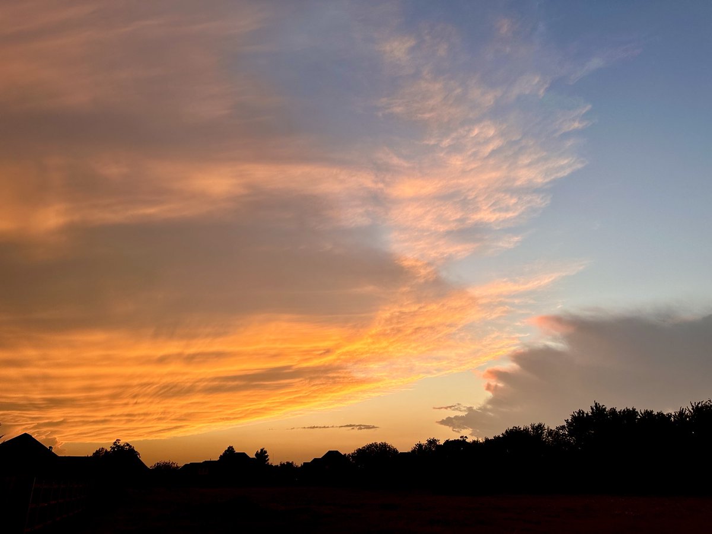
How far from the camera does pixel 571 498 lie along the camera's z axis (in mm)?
60469

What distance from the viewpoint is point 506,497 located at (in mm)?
65188

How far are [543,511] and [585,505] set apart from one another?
31.9ft

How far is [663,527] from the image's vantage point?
28.3 metres

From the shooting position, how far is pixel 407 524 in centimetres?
3155

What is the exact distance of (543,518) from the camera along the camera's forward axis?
34.4m

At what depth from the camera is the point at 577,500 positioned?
55.4 m

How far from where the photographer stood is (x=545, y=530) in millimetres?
27641

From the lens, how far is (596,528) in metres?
28.5

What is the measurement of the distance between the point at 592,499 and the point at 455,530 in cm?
3751

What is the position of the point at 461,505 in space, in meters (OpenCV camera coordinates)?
(11.21, 25.22, 49.31)

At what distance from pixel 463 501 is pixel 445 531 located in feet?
104

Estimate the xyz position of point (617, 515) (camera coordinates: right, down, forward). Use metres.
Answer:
(20.20, 19.24, 36.00)

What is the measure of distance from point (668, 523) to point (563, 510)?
12.3 metres

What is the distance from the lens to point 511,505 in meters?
48.3

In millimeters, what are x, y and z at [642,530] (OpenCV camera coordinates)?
(16453, 15158, 26766)
